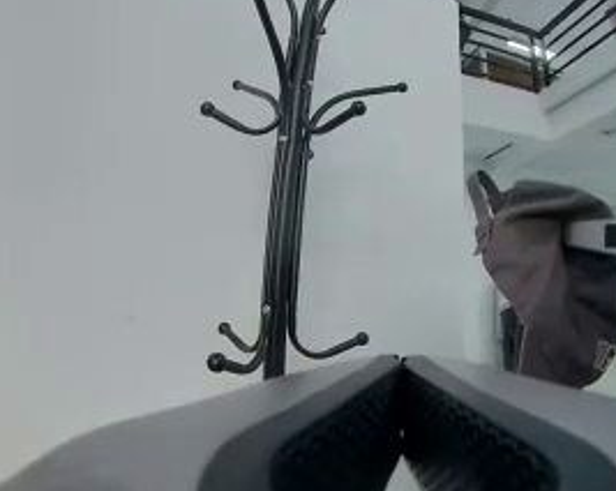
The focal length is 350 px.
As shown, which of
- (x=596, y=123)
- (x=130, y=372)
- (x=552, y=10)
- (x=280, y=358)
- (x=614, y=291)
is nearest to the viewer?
(x=614, y=291)

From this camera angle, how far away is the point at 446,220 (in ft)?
2.686

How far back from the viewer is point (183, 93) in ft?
2.629

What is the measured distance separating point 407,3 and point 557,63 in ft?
9.842

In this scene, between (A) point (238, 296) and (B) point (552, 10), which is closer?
(A) point (238, 296)

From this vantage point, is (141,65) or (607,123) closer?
(141,65)

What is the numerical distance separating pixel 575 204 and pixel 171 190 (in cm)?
77.3

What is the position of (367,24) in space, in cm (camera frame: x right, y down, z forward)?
(14.7, -62.0, 84.1)

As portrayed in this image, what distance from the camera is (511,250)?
0.920 feet

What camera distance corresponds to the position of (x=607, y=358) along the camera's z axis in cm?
24.1

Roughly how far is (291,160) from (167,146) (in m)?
0.434

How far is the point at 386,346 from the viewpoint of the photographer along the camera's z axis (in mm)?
778

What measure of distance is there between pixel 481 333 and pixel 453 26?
3450mm

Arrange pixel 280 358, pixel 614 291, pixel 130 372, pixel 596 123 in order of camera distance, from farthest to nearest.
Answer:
1. pixel 596 123
2. pixel 130 372
3. pixel 280 358
4. pixel 614 291

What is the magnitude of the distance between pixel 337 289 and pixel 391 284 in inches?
4.82

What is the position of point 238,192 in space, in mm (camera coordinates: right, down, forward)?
(-160, -118, 807)

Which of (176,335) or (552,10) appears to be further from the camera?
(552,10)

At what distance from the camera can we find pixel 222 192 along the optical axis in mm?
803

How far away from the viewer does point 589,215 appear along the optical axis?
24.6cm

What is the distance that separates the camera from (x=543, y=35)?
2.441 metres

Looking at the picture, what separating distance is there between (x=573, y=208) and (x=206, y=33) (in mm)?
920

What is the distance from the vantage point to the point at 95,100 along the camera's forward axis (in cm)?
78.1

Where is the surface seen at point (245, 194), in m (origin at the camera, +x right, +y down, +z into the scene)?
(-0.145, -0.114, 0.809)
